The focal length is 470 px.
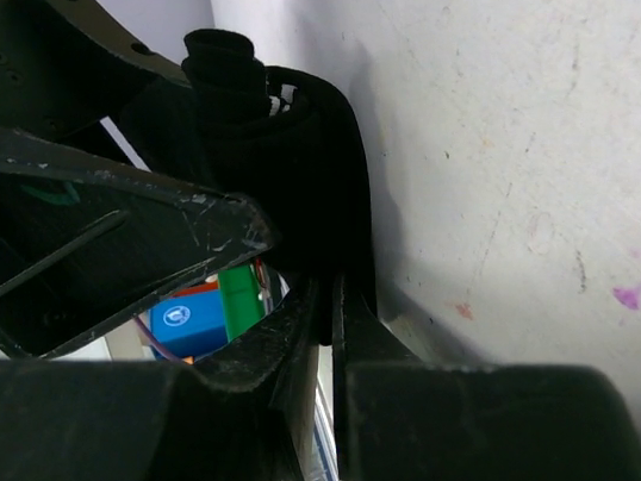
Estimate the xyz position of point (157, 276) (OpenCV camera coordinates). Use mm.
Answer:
(-43, 9, 127)

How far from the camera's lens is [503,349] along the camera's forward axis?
0.08 meters

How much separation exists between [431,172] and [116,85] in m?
0.13

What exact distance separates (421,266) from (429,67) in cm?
4.3

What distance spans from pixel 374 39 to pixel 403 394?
0.08 meters

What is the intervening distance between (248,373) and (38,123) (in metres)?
0.14

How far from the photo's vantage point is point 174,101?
159 mm

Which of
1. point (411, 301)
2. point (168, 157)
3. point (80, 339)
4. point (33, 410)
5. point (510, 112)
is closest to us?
point (33, 410)

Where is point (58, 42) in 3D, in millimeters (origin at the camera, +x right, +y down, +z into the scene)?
(-91, -69, 164)

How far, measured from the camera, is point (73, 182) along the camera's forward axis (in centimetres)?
11.7

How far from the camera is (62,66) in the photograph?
6.66 inches

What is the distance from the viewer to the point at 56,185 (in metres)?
0.12

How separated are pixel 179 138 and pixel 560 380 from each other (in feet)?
0.51

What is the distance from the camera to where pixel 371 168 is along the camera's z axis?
0.396 ft

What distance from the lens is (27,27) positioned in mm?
165

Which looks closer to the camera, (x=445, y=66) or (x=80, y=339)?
(x=445, y=66)

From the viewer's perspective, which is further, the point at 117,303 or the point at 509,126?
the point at 117,303

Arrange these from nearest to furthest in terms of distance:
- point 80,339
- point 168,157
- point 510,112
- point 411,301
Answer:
point 510,112
point 411,301
point 80,339
point 168,157

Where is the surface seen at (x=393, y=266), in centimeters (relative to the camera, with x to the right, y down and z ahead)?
(1.9, 0.7, 12.1)

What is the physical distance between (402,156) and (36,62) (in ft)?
0.46

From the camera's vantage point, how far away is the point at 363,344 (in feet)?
0.28

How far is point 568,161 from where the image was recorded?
0.05 m

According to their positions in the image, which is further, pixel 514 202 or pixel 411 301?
pixel 411 301
